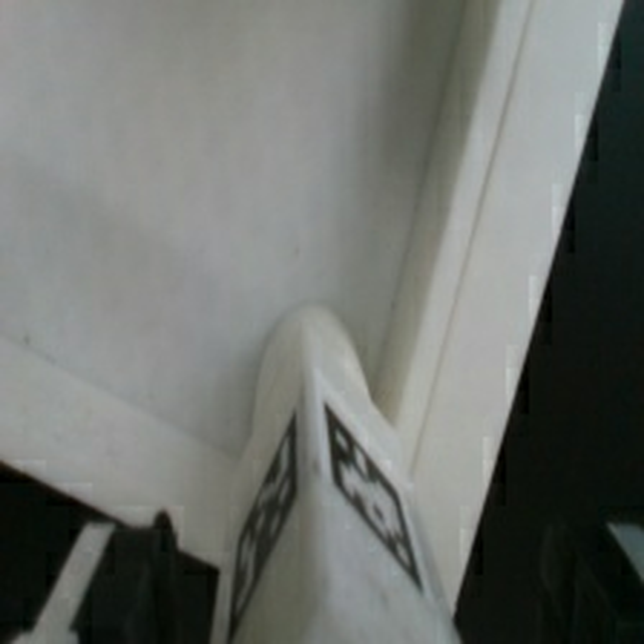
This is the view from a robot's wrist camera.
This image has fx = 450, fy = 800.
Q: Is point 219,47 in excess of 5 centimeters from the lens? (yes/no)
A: yes
